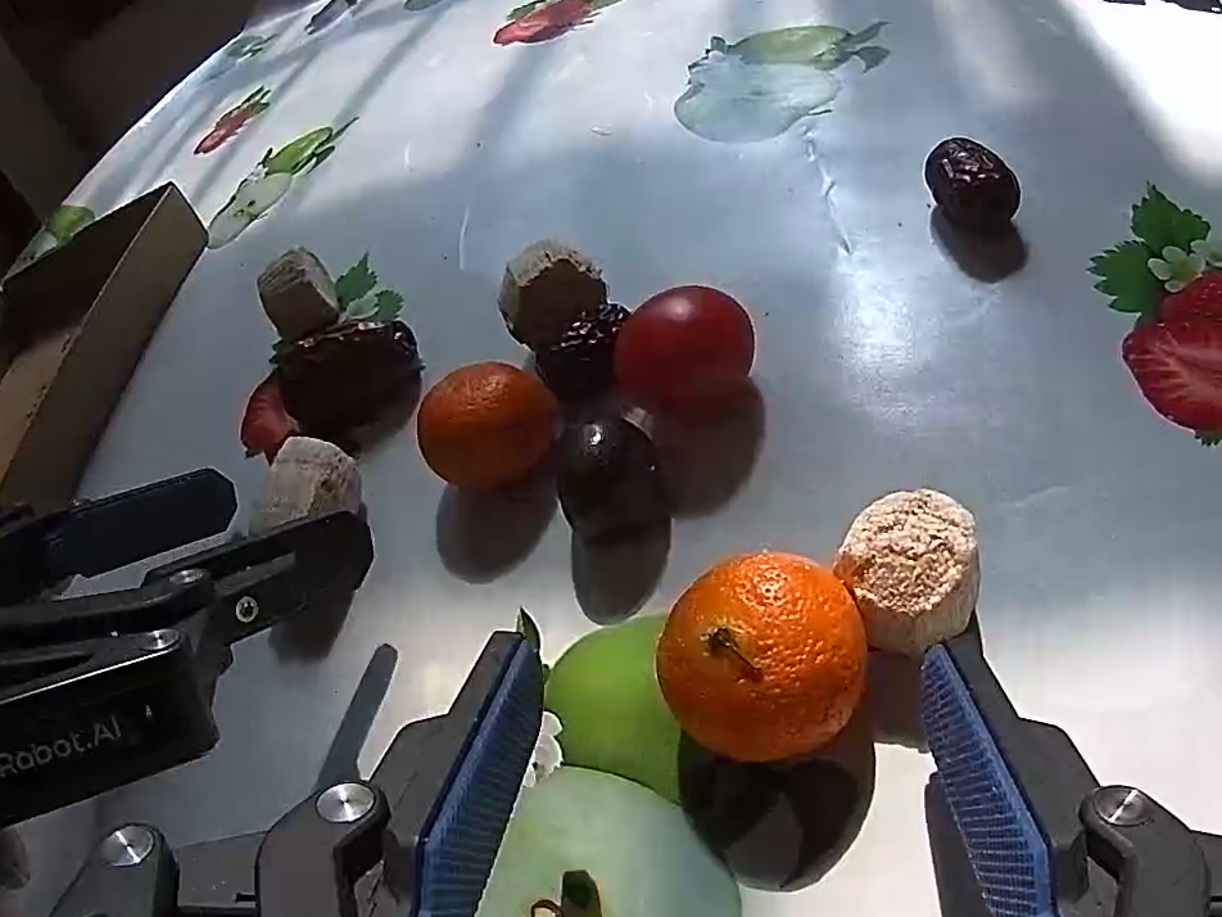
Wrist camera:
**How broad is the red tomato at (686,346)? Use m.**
Somewhere near 0.030 metres.

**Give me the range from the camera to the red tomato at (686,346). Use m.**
Somewhere near 0.164 metres.

